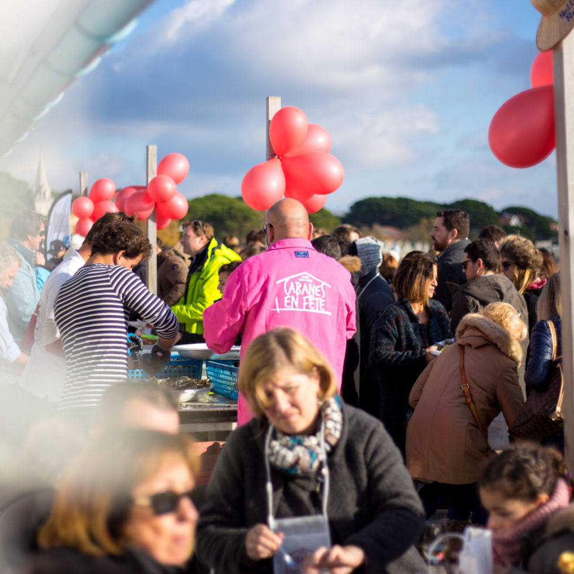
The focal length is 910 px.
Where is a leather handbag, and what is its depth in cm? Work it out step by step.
Pixel: (543, 404)
Endpoints: (531, 440), (553, 324)
Size in the image = √((553 − 531)² + (440 − 324)²) = 118 px
True size ≈ 40.4 cm
Distance from the camera = focal length × true size / size in the image = 910 × 40.4 / 118 = 311.6 cm
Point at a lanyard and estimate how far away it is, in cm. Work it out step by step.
Pixel: (269, 479)
Endpoints: (270, 529), (322, 421)
Size in the image = √((322 − 270)² + (529 − 421)²) = 120 px
True size ≈ 28.1 cm
Distance from the camera = focal length × true size / size in the image = 910 × 28.1 / 120 = 213.1 cm
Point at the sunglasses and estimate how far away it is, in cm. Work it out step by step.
Pixel: (163, 501)
Endpoints: (135, 503), (190, 497)
Size in the image = √((190 − 135)² + (503 − 497)²) = 55 px
True size ≈ 10.0 cm
Distance from the camera = focal length × true size / size in the image = 910 × 10.0 / 55 = 165.5 cm
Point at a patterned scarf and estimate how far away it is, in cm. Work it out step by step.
Pixel: (528, 524)
Endpoints: (494, 561), (568, 486)
Size in the image = √((568 − 494)² + (561 − 486)²) = 105 px
True size ≈ 24.5 cm
Distance from the camera = focal length × true size / size in the image = 910 × 24.5 / 105 = 212.3 cm
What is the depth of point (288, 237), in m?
3.23
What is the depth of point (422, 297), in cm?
389.3
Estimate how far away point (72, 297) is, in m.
2.81
